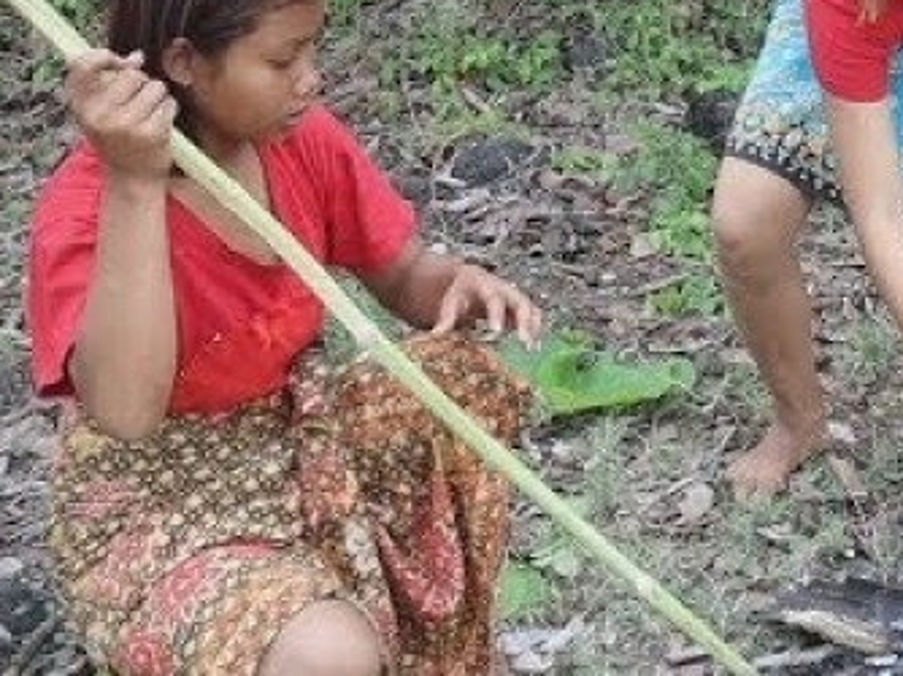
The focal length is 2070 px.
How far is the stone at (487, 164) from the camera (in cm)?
510.9
